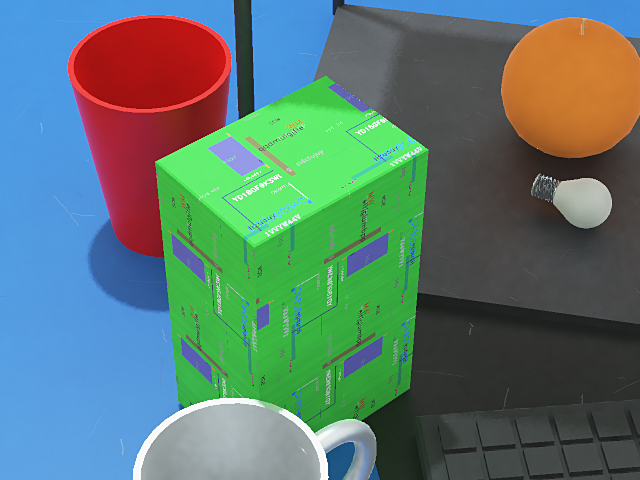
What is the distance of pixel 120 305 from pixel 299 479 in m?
0.190

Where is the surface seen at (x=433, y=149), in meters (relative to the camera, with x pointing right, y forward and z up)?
(0.068, 0.849, 0.055)

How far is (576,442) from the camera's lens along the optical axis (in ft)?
2.227

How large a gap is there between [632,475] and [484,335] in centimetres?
12.1

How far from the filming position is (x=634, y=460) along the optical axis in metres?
0.668

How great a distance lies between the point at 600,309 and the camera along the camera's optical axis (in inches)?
29.66

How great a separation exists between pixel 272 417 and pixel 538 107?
0.945 ft

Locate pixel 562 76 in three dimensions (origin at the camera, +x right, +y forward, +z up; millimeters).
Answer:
(136, 791, 92)

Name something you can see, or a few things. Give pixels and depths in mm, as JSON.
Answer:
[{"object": "bulb", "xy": [576, 199], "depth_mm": 782}]

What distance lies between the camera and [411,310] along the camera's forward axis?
0.678 m

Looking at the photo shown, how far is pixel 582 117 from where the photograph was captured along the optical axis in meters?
0.794

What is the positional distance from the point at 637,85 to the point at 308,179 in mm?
286

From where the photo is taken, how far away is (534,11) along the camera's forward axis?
96.9 centimetres

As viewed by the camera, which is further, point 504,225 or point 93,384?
point 504,225

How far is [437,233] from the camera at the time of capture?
2.610 ft

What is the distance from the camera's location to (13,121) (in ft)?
2.881

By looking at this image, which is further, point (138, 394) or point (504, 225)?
point (504, 225)

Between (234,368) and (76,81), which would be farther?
(76,81)
